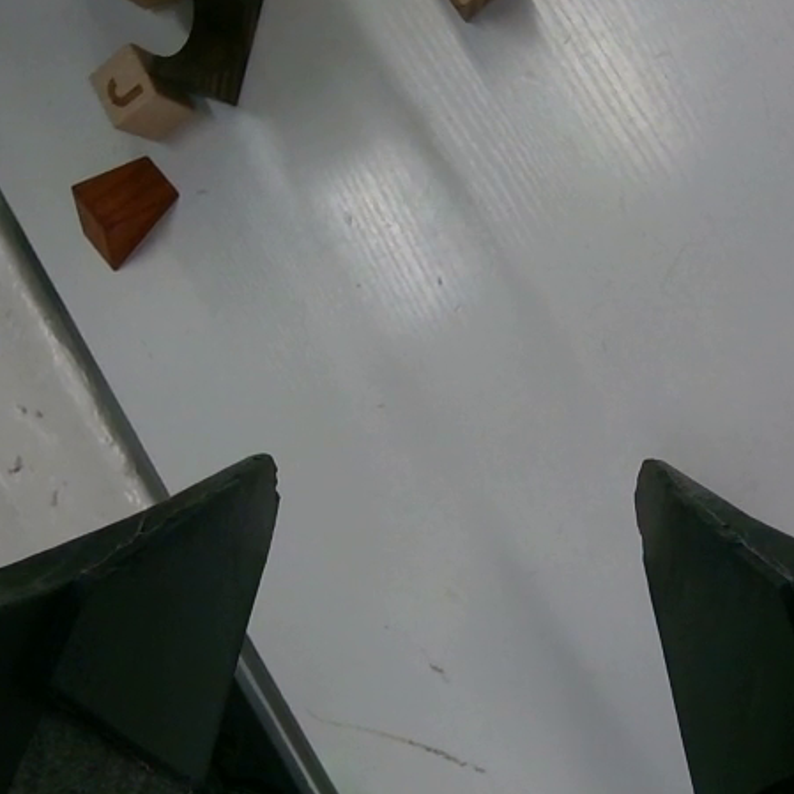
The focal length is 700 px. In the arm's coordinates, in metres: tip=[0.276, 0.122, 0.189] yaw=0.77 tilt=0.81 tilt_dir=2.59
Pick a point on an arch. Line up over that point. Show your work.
Arch: at (218, 9)
Where the gripper would land: (568, 390)
Gap right in the image ≈ -0.166 m
Gap up in the image ≈ 0.179 m
Image right, in the arm's axes = (cos(yaw), sin(yaw)) = (cos(0.77), sin(0.77)) = (0.718, 0.696)
Image up, in the arm's axes = (-sin(yaw), cos(yaw)) = (-0.696, 0.718)
Move = gap right × image right + gap up × image up = -0.166 × (0.718, 0.696) + 0.179 × (-0.696, 0.718) = (-0.244, 0.013) m
Goal = tip + move = (0.276, 0.122) + (-0.244, 0.013) = (0.032, 0.135) m
Distance to move = √((-0.244)² + 0.013²) = 0.244 m
Lined up before the move (within 0.02 m)? 0.244 ≥ 0.02, so no
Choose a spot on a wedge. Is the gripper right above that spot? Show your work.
Wedge: at (124, 209)
Where the gripper would land: (568, 390)
Gap right in the image ≈ -0.223 m
Gap up in the image ≈ 0.088 m
Image right, in the arm's axes = (cos(yaw), sin(yaw)) = (cos(0.77), sin(0.77)) = (0.718, 0.696)
Image up, in the arm's axes = (-sin(yaw), cos(yaw)) = (-0.696, 0.718)
Move = gap right × image right + gap up × image up = -0.223 × (0.718, 0.696) + 0.088 × (-0.696, 0.718) = (-0.221, -0.092) m
Goal = tip + move = (0.276, 0.122) + (-0.221, -0.092) = (0.055, 0.030) m
Distance to move = √((-0.221)² + (-0.092)²) = 0.239 m
Lined up (within 0.02 m)? 0.239 ≥ 0.02, so no
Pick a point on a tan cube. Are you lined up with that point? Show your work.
Tan cube: at (142, 91)
Where the gripper would land: (568, 390)
Gap right in the image ≈ -0.200 m
Gap up in the image ≈ 0.141 m
Image right, in the arm's axes = (cos(yaw), sin(yaw)) = (cos(0.77), sin(0.77)) = (0.718, 0.696)
Image up, in the arm's axes = (-sin(yaw), cos(yaw)) = (-0.696, 0.718)
Move = gap right × image right + gap up × image up = -0.200 × (0.718, 0.696) + 0.141 × (-0.696, 0.718) = (-0.242, -0.038) m
Goal = tip + move = (0.276, 0.122) + (-0.242, -0.038) = (0.034, 0.084) m
Distance to move = √((-0.242)² + (-0.038)²) = 0.245 m
Lined up (within 0.02 m)? 0.245 ≥ 0.02, so no
